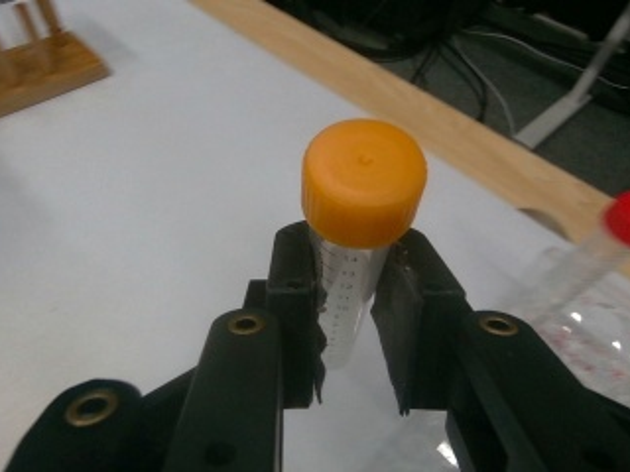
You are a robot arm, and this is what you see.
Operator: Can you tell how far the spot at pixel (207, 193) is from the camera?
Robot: 31.1 cm.
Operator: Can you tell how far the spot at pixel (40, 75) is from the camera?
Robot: 35.6 cm.
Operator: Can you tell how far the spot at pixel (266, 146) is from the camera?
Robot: 34.7 cm.
